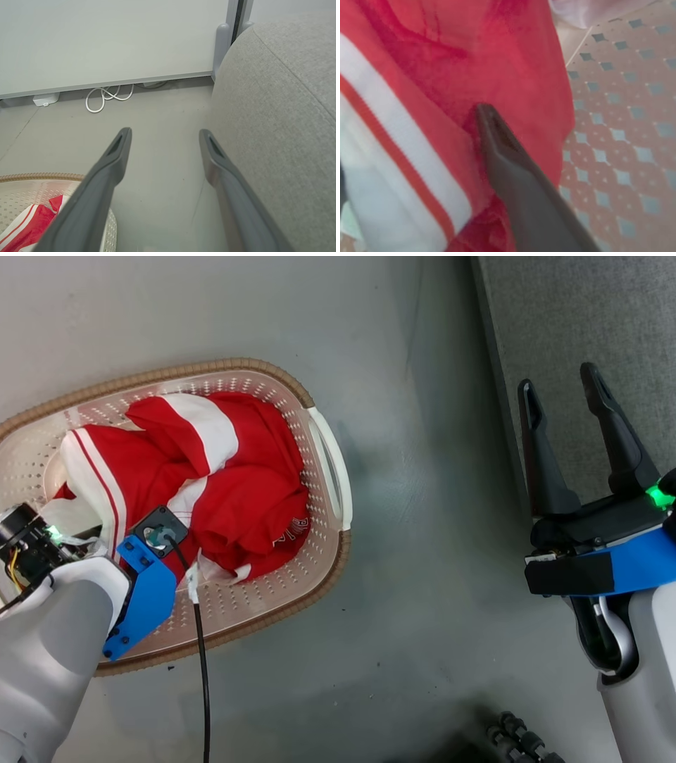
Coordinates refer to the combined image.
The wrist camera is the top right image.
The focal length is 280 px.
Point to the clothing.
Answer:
(432,39)

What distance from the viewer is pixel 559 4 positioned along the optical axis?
154 mm

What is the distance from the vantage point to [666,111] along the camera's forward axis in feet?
0.385

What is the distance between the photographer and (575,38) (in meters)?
0.163

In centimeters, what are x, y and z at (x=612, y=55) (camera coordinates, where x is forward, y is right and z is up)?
(14.4, 4.8, 3.4)

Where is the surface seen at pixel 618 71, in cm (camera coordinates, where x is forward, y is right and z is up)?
(14.0, 4.9, 2.5)

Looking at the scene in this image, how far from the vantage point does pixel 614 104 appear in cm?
13.7

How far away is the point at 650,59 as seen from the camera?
0.128m

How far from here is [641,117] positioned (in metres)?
0.125

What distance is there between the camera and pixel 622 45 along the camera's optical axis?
141mm

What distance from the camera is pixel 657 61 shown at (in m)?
0.125
